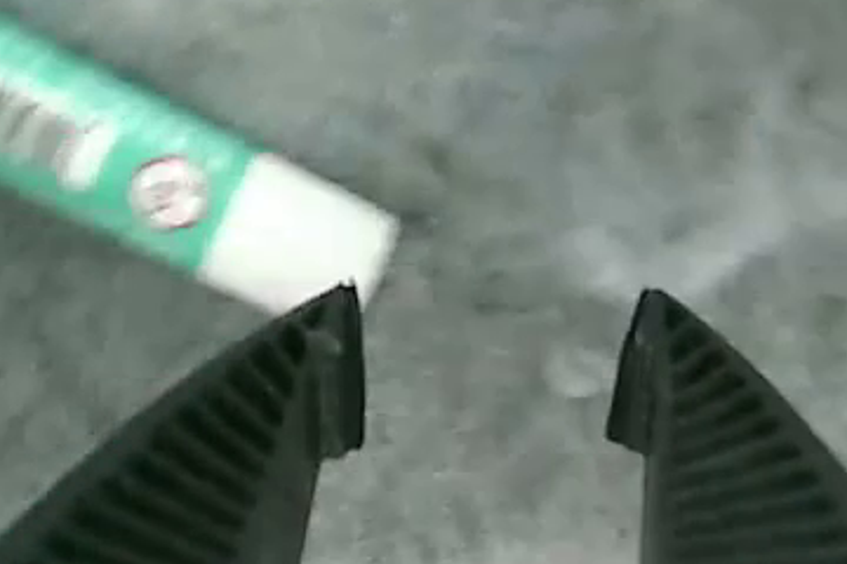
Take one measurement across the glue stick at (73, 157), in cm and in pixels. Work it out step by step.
True size ≈ 2.0 cm
Endpoints: (49, 207), (115, 76)
Size in the image = √((115 - 49)² + (207 - 76)²) = 147 px
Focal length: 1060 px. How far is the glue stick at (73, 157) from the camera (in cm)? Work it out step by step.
Distance from the camera = focal length · true size / size in the image = 1060 · 2.0 / 147 = 14.4 cm
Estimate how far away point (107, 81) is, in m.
0.149
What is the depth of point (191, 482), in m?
0.098
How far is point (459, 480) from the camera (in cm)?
17.1
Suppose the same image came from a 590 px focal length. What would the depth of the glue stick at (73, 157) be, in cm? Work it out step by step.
Distance from the camera = focal length · true size / size in the image = 590 · 2.0 / 147 = 8.0 cm
